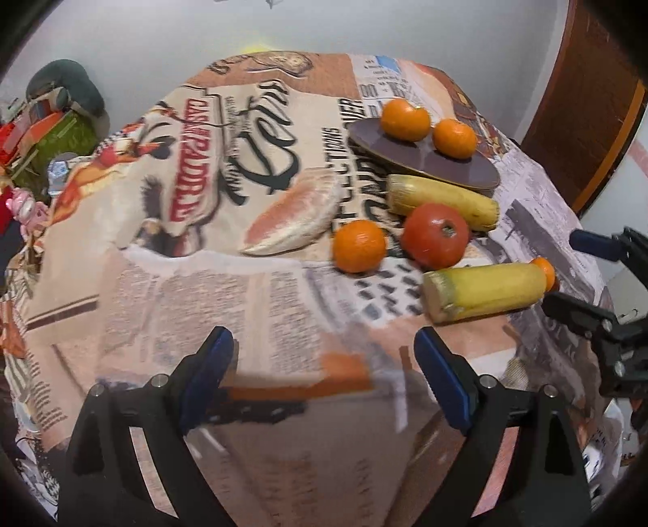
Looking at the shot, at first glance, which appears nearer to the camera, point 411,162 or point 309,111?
point 411,162

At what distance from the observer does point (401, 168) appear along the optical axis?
21.0 cm

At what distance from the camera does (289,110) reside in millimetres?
307

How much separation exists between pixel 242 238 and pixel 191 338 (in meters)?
0.084

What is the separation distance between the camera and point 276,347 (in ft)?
0.422

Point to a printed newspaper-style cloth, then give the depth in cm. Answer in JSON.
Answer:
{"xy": [203, 284], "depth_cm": 14.9}

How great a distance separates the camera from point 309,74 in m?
0.384

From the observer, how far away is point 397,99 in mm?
256

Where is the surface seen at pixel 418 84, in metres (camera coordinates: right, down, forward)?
(0.194, -0.366, 0.393)

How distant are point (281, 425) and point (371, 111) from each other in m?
0.419

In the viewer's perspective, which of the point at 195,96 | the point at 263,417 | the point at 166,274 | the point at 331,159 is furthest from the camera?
the point at 195,96

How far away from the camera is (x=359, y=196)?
20.9 centimetres

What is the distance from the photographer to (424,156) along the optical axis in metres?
0.270

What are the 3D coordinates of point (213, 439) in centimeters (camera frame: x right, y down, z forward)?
(-6.2, 9.9, 10.2)

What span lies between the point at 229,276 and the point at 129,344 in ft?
0.282

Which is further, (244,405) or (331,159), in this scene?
(331,159)

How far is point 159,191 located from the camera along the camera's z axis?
0.188 m

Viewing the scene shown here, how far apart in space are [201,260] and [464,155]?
316 millimetres

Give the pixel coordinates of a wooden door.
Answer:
(587, 101)
